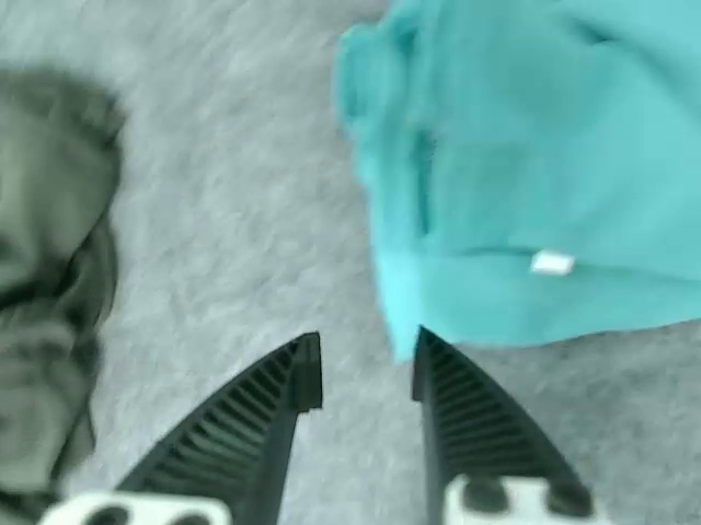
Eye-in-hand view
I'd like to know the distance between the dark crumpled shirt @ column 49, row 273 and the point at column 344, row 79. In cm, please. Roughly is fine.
Roughly 14 cm.
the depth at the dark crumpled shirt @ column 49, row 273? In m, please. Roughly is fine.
Its depth is about 0.20 m.
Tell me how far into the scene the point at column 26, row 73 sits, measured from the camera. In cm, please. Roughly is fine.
19 cm or so.
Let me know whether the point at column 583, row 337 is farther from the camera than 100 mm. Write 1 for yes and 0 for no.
1
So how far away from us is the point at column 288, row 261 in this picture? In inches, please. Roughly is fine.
Maybe 8 in.
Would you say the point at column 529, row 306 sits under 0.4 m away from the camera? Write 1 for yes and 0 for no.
1
